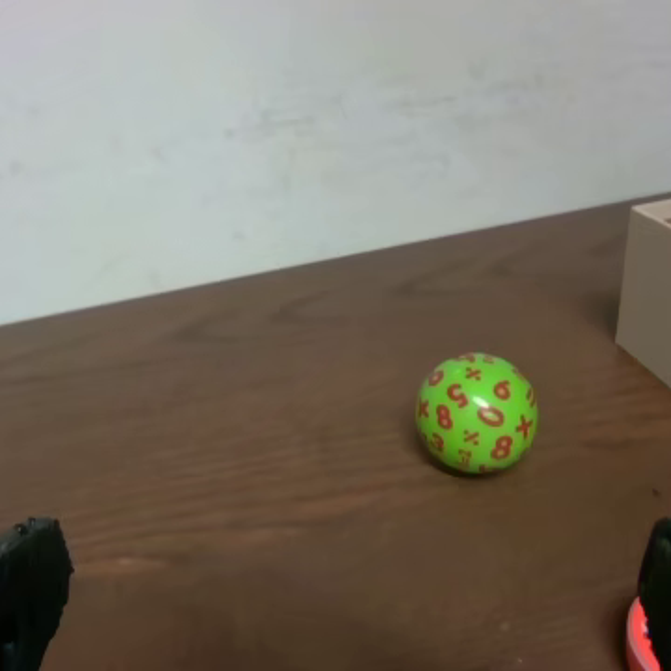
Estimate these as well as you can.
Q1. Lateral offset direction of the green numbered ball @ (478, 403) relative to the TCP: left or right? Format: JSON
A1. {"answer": "right"}

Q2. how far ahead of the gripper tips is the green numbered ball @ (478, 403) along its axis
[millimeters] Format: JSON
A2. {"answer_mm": 192}

